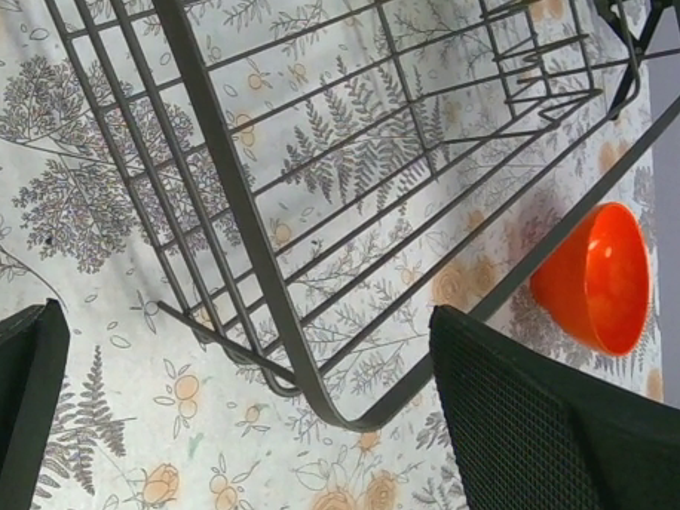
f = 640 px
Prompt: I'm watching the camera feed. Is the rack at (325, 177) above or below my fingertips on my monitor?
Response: Above.

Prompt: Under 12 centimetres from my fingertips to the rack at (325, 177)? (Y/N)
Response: N.

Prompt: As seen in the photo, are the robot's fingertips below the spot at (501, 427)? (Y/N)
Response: N.

